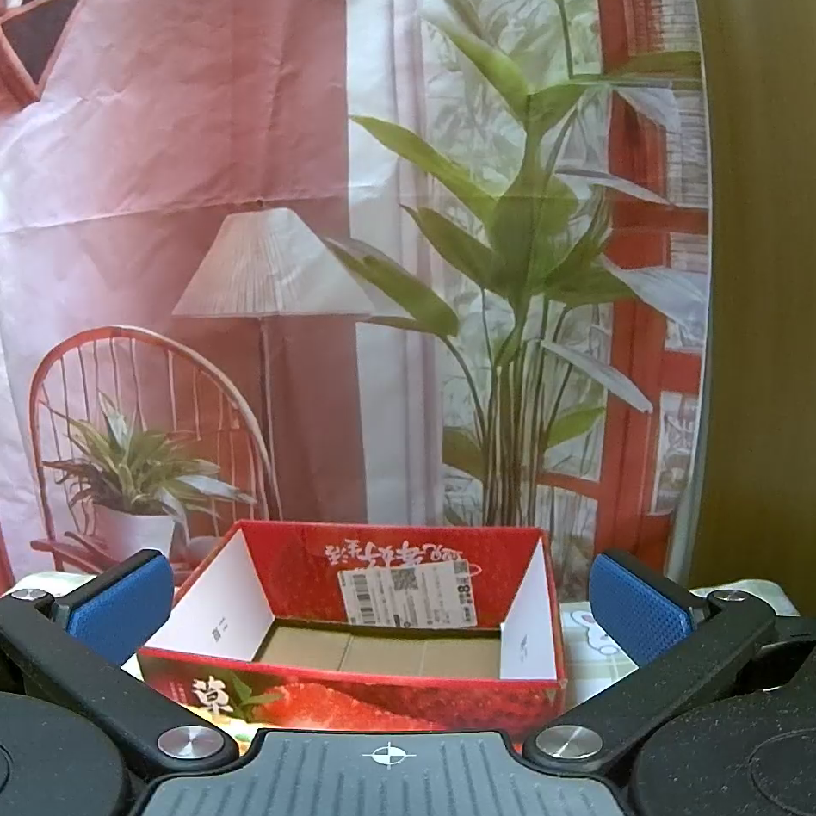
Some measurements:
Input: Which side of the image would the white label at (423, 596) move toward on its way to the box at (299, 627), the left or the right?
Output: left
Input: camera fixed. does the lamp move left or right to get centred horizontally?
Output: right
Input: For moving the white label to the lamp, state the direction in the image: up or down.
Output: up
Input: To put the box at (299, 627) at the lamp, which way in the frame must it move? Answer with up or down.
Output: up
